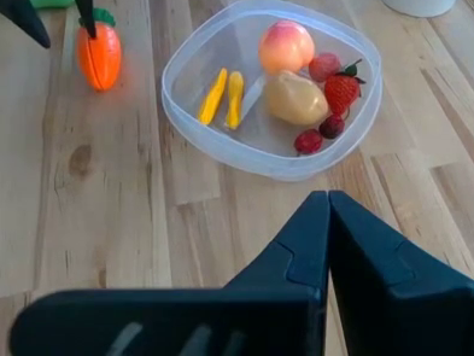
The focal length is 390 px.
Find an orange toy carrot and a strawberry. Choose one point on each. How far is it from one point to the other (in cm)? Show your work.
Orange toy carrot: pixel (98, 50), depth: about 35.2 cm
Strawberry: pixel (341, 85), depth: about 35.3 cm
Offset across the image: about 22.3 cm
Depth offset = 35.3 - 35.2 = 0.1 cm
Straight-line distance = sqrt(offset across the image^2 + depth offset^2) = sqrt(22.3^2 + 0.1^2) = 22.3 cm
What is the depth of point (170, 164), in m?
0.33
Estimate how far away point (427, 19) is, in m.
0.48
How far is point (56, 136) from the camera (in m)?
0.34
